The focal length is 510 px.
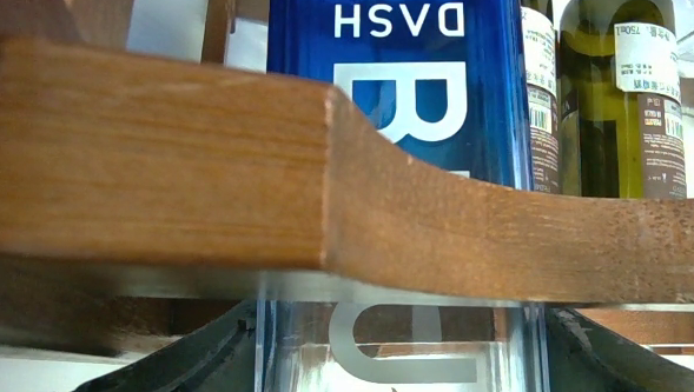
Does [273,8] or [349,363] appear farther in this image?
[273,8]

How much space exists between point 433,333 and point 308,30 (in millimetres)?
72

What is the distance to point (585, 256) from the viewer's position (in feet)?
0.22

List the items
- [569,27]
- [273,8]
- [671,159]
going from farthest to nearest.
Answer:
[569,27] → [671,159] → [273,8]

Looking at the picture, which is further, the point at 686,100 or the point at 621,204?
the point at 686,100

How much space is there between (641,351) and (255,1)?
0.29 meters

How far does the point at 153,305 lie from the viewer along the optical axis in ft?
0.39

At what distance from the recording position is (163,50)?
32.5cm

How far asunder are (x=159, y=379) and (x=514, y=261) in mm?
55

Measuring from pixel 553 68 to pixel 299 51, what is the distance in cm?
21.2

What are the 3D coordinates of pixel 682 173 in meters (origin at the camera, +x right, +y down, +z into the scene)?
(0.200, -0.014, 0.281)

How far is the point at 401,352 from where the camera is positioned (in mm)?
100

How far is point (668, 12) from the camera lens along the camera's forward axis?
303 mm

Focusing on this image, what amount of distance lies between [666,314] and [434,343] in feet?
0.42

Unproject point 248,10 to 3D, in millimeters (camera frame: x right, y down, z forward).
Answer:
(-58, -112, 322)

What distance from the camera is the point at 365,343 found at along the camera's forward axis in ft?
0.33

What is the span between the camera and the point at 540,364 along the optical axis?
101 mm

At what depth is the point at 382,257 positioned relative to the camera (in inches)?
1.89

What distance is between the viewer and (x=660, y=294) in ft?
0.21

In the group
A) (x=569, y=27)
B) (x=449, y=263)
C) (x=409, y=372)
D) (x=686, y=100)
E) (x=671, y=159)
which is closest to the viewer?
(x=449, y=263)

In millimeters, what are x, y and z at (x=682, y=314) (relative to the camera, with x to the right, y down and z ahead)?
(126, 44, 174)

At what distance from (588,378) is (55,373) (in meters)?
0.26

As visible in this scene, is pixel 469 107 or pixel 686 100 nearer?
pixel 469 107
